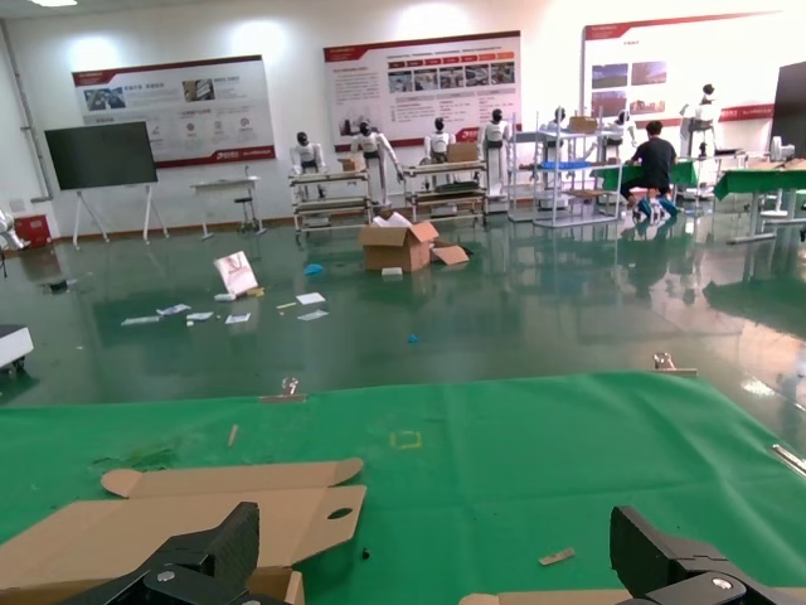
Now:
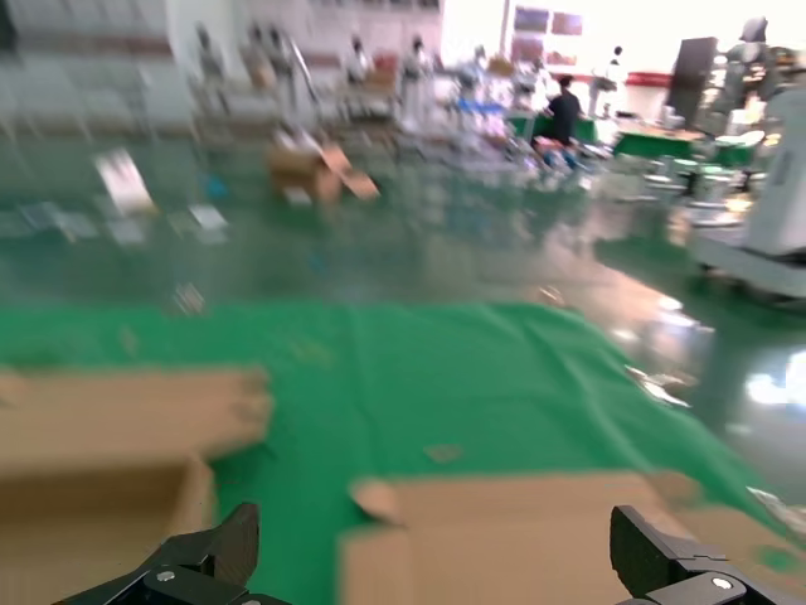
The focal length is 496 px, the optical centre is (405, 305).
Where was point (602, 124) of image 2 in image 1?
[700, 164]
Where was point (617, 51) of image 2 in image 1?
[707, 89]
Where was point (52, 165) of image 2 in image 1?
[178, 263]
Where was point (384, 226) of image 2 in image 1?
[477, 292]
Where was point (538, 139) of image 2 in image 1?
[630, 188]
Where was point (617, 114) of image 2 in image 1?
[716, 152]
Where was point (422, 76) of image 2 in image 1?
[504, 143]
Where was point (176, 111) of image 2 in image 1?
[281, 206]
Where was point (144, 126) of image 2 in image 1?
[253, 222]
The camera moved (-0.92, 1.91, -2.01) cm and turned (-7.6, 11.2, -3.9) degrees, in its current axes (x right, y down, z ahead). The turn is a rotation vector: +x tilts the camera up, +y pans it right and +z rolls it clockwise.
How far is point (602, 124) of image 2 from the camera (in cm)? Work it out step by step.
In image 1: (700, 164)
Lens distortion: small
With the camera's turn undone = (700, 164) rotated by (7.6, -11.2, 3.9) degrees = (601, 123)
Disparity in x = 601 − 602 = -1 px, too small to triangulate
Estimated depth ≈ 613.9 cm
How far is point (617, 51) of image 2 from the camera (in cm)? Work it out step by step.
In image 1: (707, 89)
Lens distortion: small
With the camera's turn undone = (707, 89) rotated by (7.6, -11.2, 3.9) degrees = (616, 49)
Disparity in y = 49 − 51 = -2 px, too small to triangulate
Estimated depth ≈ 613.4 cm
